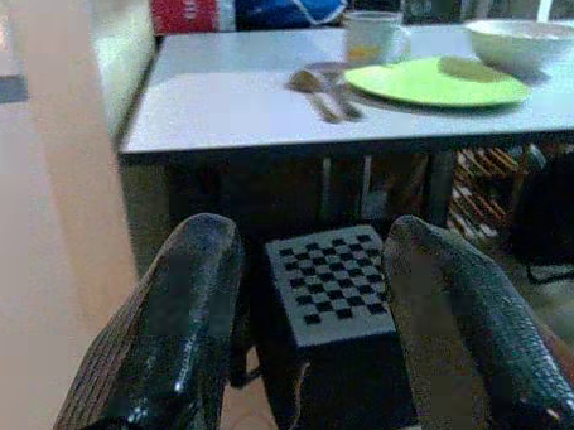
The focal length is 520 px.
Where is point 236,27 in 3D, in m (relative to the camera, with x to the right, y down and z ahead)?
(-0.119, -0.441, 1.184)

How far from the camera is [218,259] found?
81 millimetres

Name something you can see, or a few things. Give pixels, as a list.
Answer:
- dark backpack (572, 208)

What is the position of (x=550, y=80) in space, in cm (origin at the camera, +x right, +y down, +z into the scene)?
(37.8, -19.4, 73.5)

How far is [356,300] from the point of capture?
3.331ft

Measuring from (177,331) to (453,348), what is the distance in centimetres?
3.7

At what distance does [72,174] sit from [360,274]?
629 millimetres

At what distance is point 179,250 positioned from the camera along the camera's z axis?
81 mm

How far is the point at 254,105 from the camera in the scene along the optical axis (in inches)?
25.20

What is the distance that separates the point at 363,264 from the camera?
1.121m

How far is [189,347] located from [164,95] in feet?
2.176

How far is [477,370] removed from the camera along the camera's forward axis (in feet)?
0.209

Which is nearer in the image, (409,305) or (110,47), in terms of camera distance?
(409,305)

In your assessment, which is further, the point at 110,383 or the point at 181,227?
the point at 181,227

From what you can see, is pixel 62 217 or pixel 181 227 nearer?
pixel 181 227

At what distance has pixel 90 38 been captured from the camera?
595 millimetres

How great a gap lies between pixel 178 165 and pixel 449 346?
1.720 feet

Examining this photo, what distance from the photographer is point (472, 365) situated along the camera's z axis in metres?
0.065
